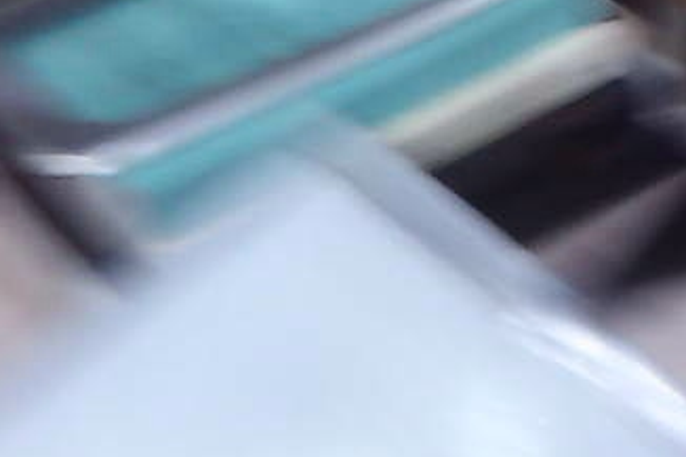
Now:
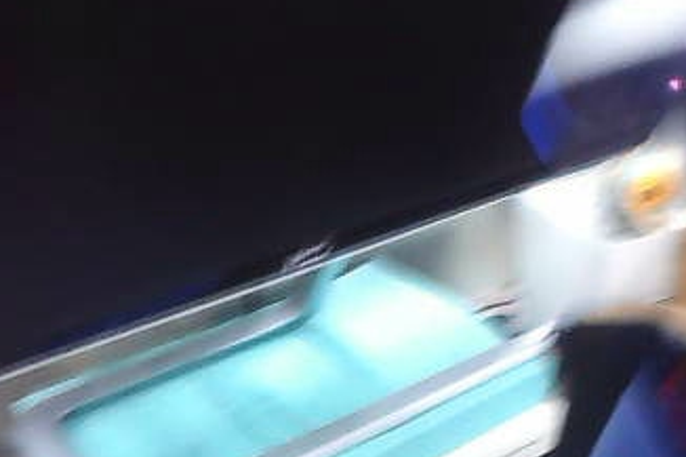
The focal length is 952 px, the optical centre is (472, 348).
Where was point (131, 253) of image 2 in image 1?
out of view
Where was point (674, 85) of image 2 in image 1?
out of view
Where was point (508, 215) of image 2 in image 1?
out of view
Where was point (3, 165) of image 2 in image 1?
out of view
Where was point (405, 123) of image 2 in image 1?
out of view
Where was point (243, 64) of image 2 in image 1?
out of view
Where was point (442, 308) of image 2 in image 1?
out of view
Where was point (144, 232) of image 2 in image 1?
out of view
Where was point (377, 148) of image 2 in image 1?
out of view
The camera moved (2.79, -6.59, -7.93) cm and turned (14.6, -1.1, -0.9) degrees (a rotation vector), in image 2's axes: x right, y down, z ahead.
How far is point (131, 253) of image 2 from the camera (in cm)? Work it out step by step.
Same point in image 1: out of view, so can't triangulate
Estimated depth ≈ 43.6 cm
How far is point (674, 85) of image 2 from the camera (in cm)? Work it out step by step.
Same point in image 1: out of view, so can't triangulate
Estimated depth ≈ 18.4 cm
